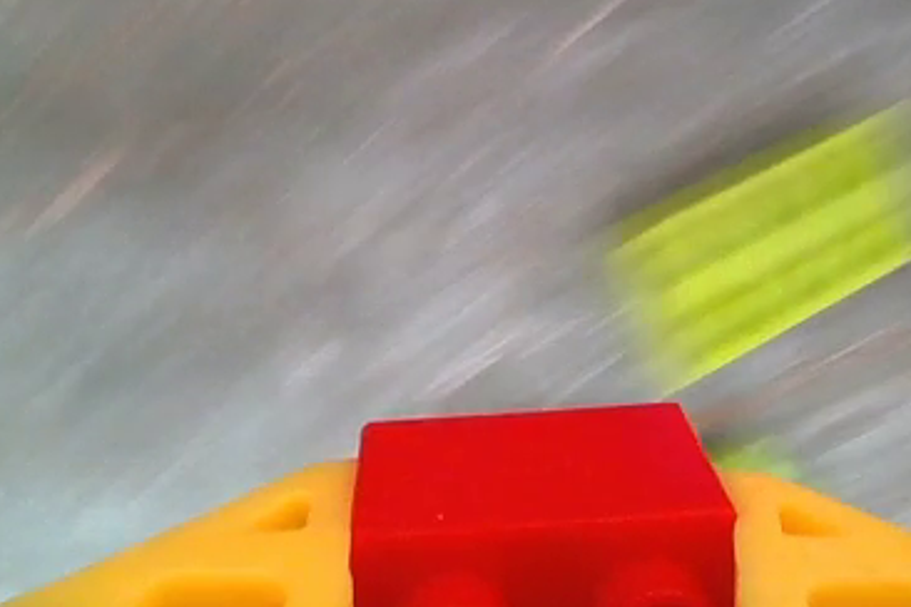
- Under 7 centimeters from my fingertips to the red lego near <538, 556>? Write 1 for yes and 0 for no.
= 1
